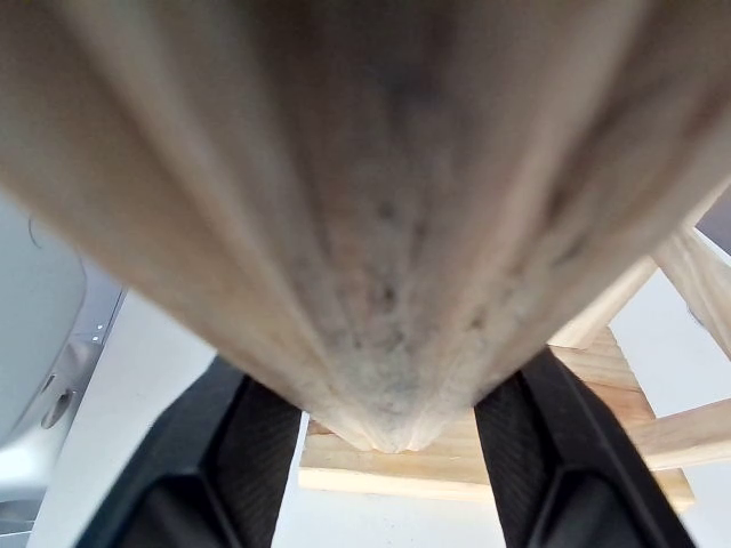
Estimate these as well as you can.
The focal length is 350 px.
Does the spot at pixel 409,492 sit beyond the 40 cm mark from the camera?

no

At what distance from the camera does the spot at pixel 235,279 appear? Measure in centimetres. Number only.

5.1

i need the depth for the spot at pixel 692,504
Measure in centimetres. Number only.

21.0

